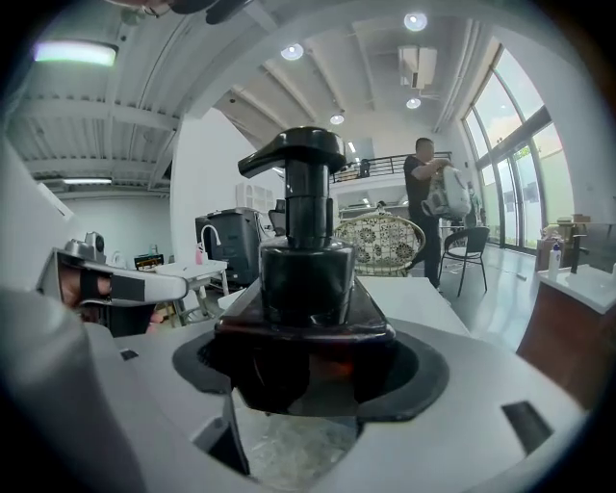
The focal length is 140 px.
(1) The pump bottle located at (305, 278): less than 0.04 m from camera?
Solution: no
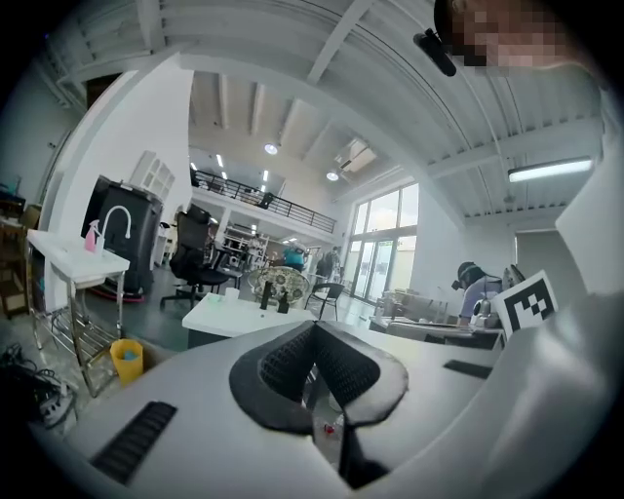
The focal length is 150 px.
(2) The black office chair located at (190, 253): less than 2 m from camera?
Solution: yes
